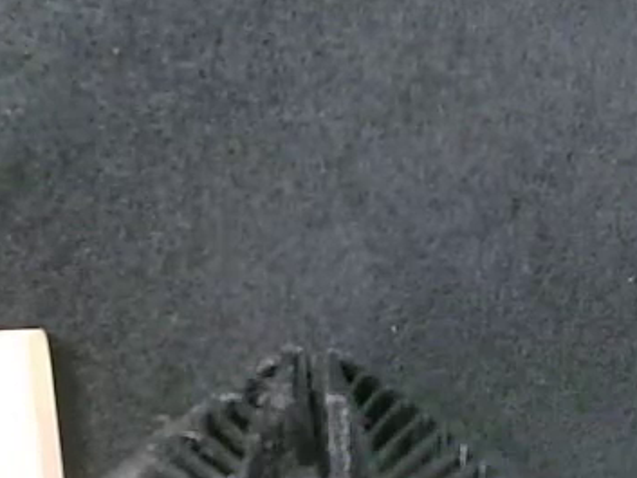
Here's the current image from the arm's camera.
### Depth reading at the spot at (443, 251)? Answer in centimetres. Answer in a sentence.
That's 14.4 centimeters.

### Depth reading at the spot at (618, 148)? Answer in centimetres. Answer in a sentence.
That's 14.2 centimeters.

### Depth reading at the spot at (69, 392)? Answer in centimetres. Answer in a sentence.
That's 15.0 centimeters.

